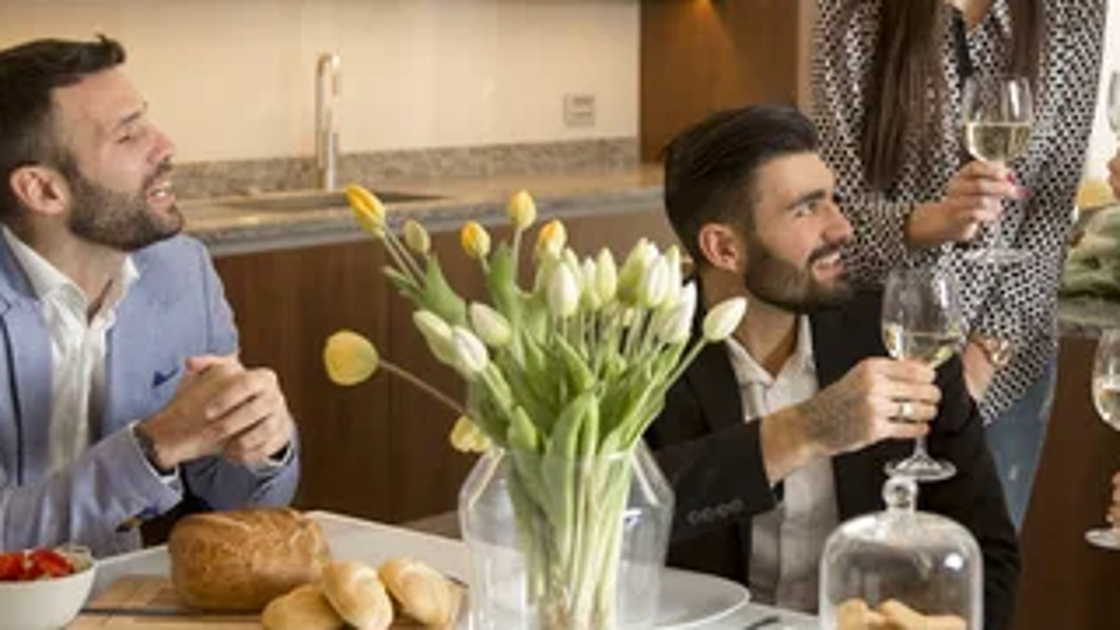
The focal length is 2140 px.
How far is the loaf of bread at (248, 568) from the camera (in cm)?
201.6
